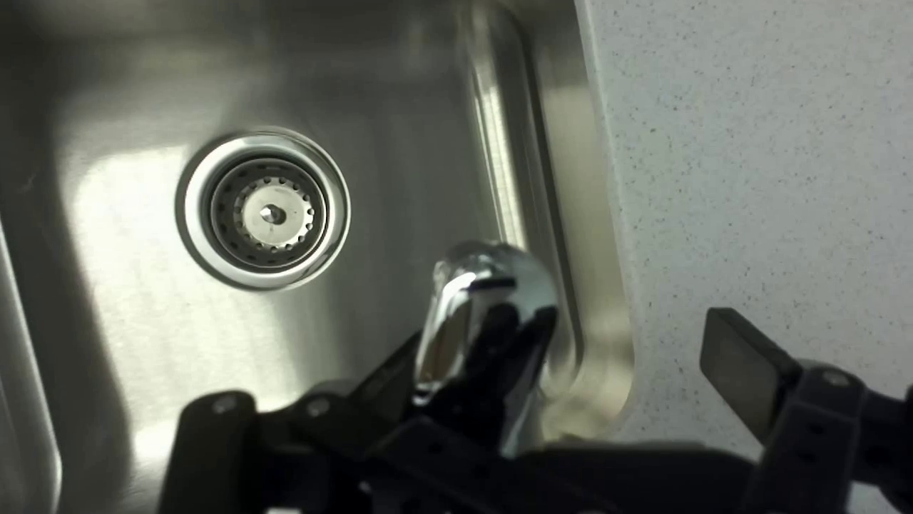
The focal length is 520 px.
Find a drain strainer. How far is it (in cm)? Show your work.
Location: (267, 193)
Edge pixels: (182, 210), (349, 210)
Size in pixels = 349 - 182 = 167 px
Real size ≈ 11.8 cm
Depth = focal length × real size / size in pixels = 520 × 11.8 / 167 = 36.7 cm
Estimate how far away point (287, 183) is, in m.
0.399
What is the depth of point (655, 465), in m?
0.091
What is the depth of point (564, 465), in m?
0.090
